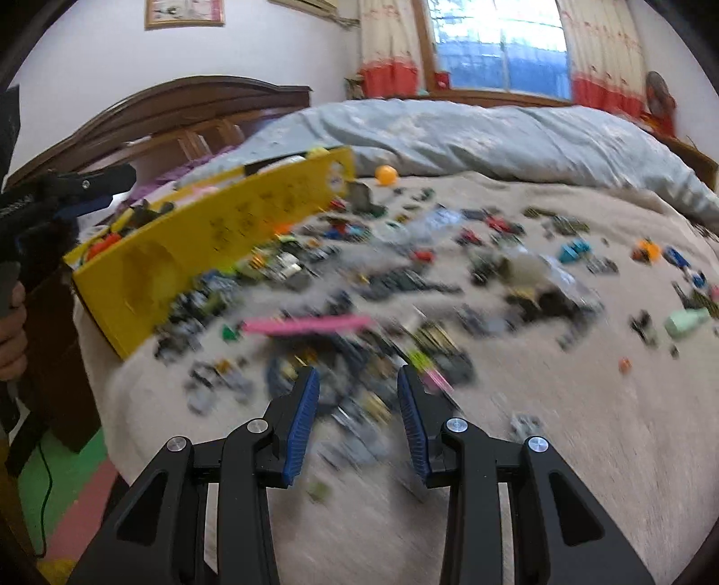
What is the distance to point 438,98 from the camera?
1.80m

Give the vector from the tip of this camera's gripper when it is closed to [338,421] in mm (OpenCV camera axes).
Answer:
(-11, 21, -3)

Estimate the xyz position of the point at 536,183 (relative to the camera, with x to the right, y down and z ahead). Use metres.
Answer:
(0.332, -0.223, 0.406)

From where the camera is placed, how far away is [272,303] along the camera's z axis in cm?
21.0

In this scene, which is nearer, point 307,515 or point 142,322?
point 307,515

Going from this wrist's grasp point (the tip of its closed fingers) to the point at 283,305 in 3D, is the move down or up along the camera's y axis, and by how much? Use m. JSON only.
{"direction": "up", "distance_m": 0.034}

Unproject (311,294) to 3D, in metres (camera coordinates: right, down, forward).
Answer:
(-0.038, -0.006, 0.213)

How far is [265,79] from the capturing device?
1335 millimetres

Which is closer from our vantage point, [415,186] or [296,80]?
[415,186]

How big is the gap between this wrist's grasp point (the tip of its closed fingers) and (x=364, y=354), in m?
0.03

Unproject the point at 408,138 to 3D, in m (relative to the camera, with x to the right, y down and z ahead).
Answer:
(0.118, -0.393, 0.572)

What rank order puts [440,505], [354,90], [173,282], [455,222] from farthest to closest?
[354,90], [455,222], [173,282], [440,505]

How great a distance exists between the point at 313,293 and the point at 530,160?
1.688 ft

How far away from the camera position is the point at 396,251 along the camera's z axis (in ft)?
0.80

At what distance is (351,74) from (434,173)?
260.7 cm

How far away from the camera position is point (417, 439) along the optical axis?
78 millimetres

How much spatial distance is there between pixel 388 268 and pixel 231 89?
170.5 centimetres

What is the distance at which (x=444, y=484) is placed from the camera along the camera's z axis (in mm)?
65

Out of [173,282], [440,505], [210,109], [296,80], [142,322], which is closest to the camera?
[440,505]

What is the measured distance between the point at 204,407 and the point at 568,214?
1.511 ft

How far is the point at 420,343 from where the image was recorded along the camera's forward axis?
0.16 metres

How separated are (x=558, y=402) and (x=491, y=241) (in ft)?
0.61

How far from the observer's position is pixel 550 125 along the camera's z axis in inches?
17.78

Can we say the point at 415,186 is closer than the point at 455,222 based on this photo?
No

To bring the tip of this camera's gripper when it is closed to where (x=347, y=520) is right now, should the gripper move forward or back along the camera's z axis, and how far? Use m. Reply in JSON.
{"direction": "back", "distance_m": 0.043}

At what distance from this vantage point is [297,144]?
2.497 ft

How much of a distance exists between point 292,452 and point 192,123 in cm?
160.1
